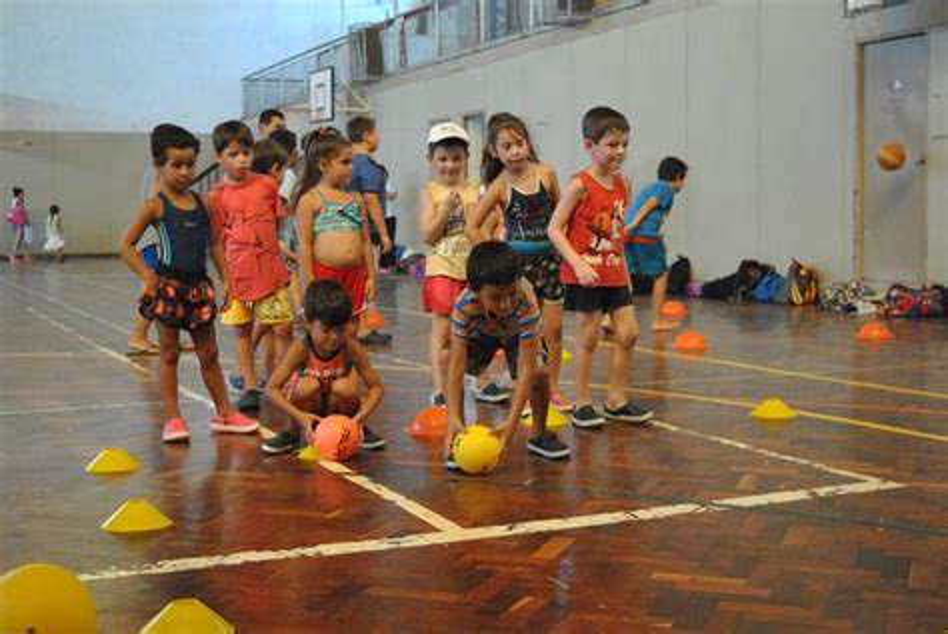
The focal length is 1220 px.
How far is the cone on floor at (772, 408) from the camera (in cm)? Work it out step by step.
Edge pixels: (750, 412), (796, 412)
True size: about 24.5 cm
Size in pixels = 796 - 750 = 46 px
Distance = focal length * true size / size in pixels = 1220 * 24.5 / 46 = 649.8 cm
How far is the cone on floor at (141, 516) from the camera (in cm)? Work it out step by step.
Edge pixels: (100, 526), (172, 522)
True size: about 25.8 cm
Size in pixels = sqrt((172 - 100)^2 + (526 - 522)^2) = 72 px
Distance = focal length * true size / size in pixels = 1220 * 25.8 / 72 = 437.2 cm
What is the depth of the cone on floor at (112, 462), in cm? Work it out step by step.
Edge pixels: (86, 466), (140, 466)
True size: about 24.0 cm
Size in pixels = 140 - 86 = 54 px
Distance = focal length * true size / size in pixels = 1220 * 24.0 / 54 = 542.2 cm
